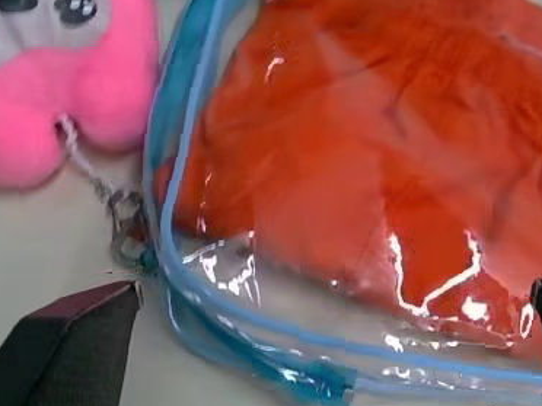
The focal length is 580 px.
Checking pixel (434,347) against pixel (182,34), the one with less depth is pixel (434,347).
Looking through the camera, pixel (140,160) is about 9in away.
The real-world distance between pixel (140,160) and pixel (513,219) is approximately 6in.
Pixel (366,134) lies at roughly 9in from the camera.
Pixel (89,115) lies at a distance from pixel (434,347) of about 6in.
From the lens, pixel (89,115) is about 8in away.
